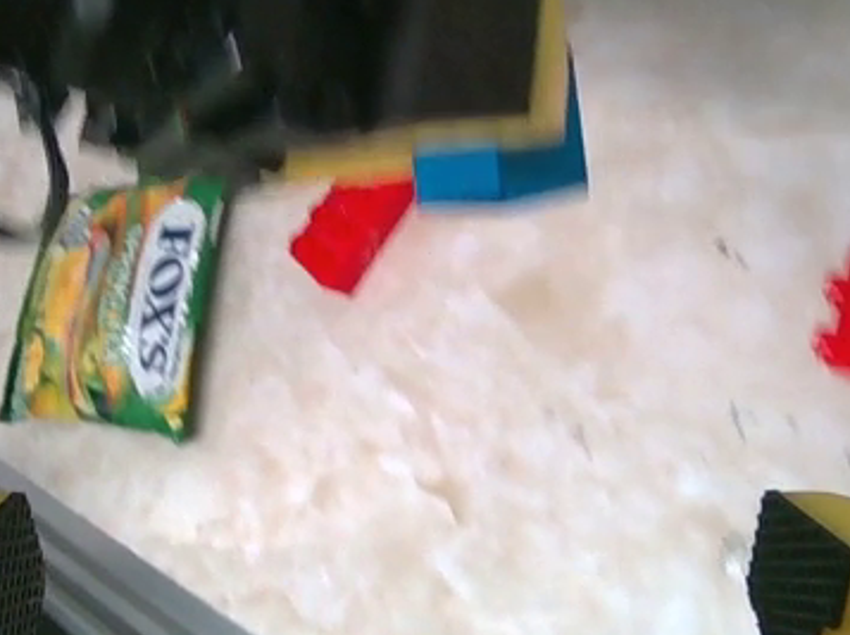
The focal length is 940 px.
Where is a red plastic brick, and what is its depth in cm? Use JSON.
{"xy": [353, 222], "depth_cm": 40.1}
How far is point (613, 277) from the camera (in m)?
0.339
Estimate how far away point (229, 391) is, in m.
0.443
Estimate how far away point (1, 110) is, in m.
0.684
